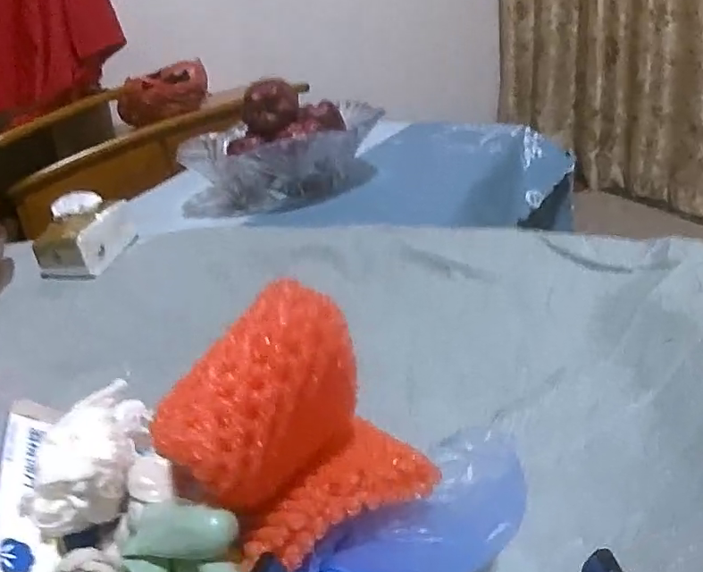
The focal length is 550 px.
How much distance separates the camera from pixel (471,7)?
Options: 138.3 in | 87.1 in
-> 87.1 in
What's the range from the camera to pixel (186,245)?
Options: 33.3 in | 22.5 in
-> 22.5 in
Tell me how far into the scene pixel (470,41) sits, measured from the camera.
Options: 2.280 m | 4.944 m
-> 2.280 m
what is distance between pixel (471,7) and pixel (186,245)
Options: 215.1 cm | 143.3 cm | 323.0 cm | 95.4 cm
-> 215.1 cm
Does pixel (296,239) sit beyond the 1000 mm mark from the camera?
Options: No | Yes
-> No
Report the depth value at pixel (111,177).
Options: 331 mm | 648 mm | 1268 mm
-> 1268 mm
